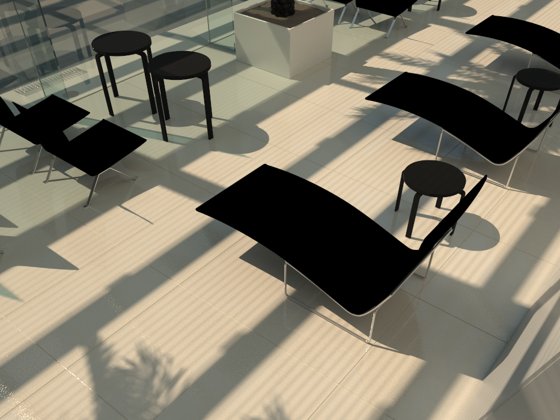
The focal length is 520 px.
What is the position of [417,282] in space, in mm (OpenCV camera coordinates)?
(1180, 618, 4446)

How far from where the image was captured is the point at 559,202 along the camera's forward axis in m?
5.37

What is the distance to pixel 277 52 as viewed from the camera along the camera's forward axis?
25.0ft

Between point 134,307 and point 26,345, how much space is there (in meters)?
0.84

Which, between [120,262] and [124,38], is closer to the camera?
[120,262]

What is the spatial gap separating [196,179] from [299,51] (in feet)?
9.46

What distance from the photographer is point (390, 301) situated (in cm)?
427

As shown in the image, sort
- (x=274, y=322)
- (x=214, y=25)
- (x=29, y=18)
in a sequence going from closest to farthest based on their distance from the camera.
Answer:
1. (x=274, y=322)
2. (x=29, y=18)
3. (x=214, y=25)

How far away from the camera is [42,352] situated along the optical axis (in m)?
3.85

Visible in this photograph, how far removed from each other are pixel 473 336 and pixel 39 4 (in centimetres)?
537

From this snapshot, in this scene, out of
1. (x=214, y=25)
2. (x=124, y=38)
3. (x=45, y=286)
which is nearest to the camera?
(x=45, y=286)

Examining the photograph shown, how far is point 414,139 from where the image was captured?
21.0 feet

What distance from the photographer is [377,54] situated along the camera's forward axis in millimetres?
8378

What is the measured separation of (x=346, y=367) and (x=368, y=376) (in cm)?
17

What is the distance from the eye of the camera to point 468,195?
11.4ft

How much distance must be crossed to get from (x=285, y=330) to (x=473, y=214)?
2.39 meters

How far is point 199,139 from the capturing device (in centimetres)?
639

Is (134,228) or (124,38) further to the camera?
(124,38)

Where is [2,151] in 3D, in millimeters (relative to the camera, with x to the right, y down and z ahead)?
(-3109, -630, 6157)

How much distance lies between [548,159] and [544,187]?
0.60 meters

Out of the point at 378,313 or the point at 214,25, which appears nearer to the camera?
the point at 378,313

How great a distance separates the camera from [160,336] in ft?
13.0

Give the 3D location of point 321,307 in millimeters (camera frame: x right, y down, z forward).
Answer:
(341, 793, 4209)
